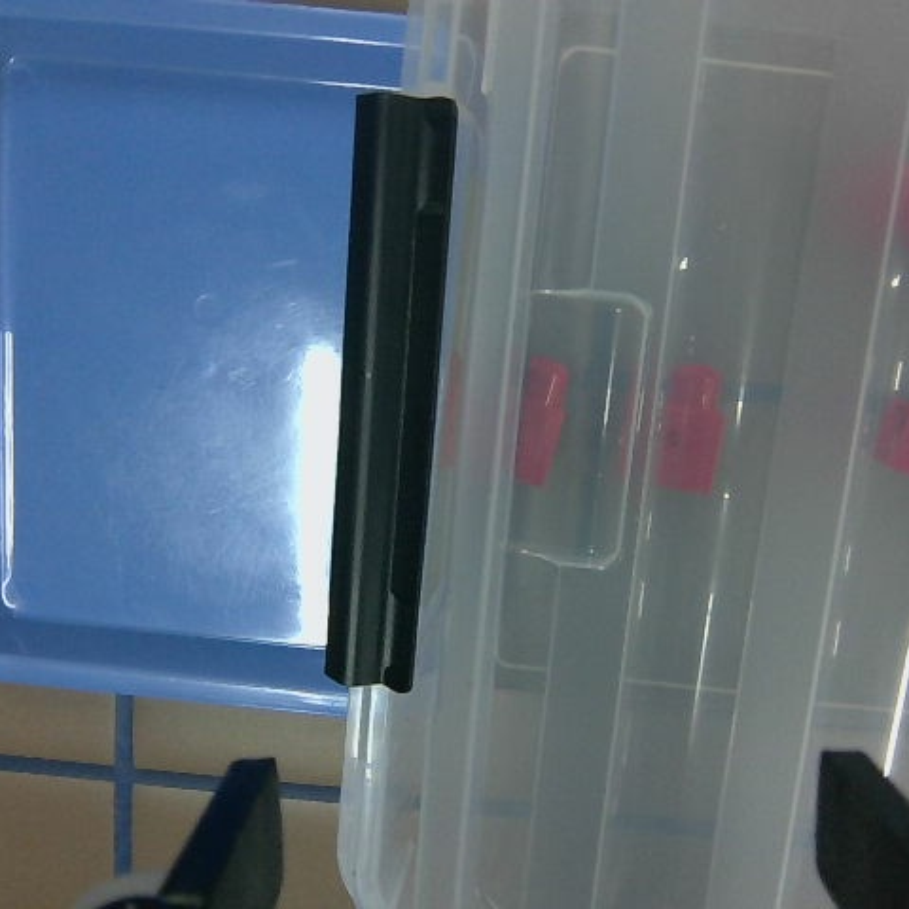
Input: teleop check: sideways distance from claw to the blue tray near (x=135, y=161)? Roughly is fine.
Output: From here, 177mm left.
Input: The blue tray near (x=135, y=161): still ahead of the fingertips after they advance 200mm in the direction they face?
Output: yes
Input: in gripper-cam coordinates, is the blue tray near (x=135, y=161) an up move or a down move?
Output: That's a move up.
